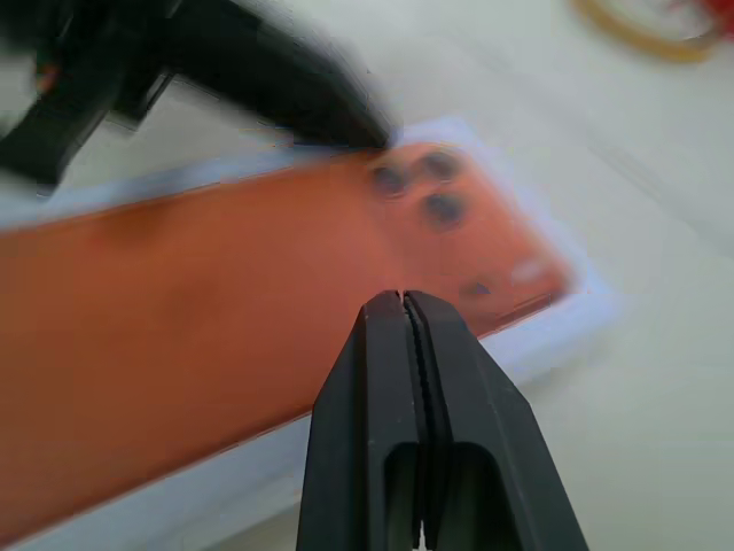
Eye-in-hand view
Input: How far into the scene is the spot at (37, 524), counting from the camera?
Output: approx. 8.5 centimeters
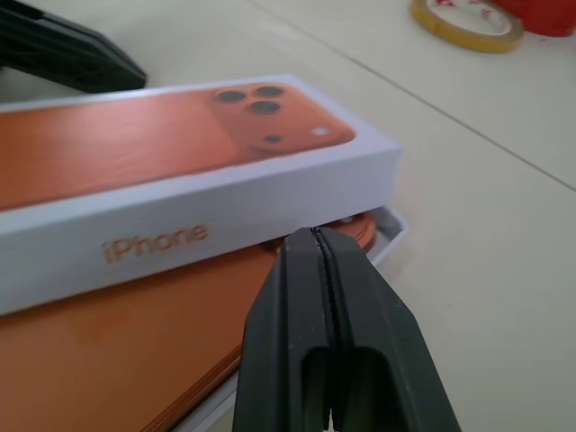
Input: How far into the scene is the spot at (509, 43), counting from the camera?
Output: approx. 31.5 centimeters
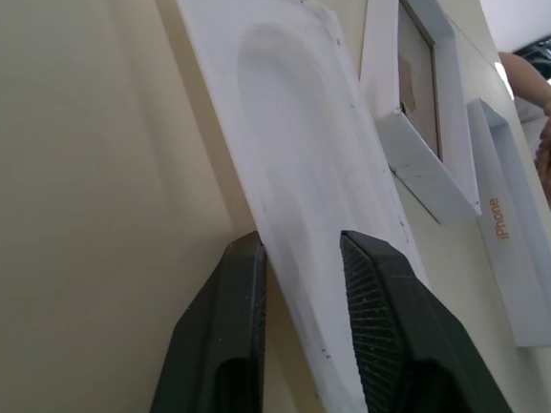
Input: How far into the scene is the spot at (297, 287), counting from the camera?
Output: approx. 10.2 centimeters
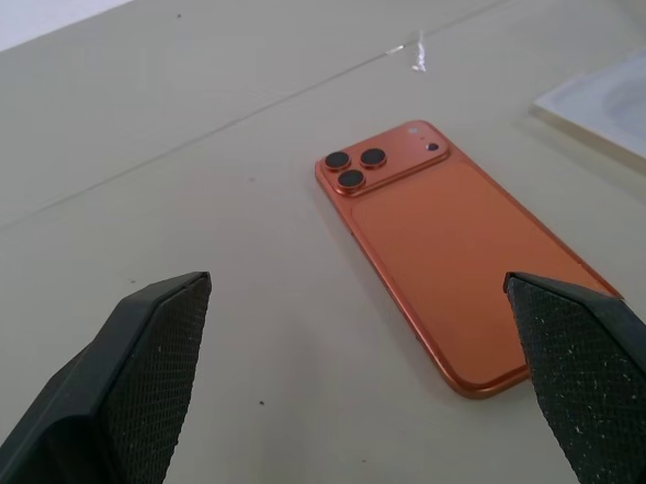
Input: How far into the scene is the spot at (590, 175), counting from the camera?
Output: approx. 21.2 centimeters
